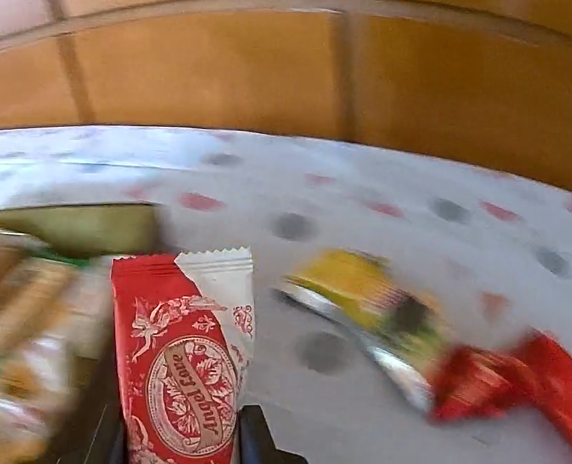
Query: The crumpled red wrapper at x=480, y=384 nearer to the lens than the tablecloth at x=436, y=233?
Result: Yes.
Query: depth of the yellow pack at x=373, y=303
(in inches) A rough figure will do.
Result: 10 inches.
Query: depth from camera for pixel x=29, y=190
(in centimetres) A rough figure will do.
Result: 41 centimetres.
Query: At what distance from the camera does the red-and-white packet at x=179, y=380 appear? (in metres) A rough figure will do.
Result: 0.11 metres.
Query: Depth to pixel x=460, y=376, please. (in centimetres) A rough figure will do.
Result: 21 centimetres.
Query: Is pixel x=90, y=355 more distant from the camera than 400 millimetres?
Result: No.
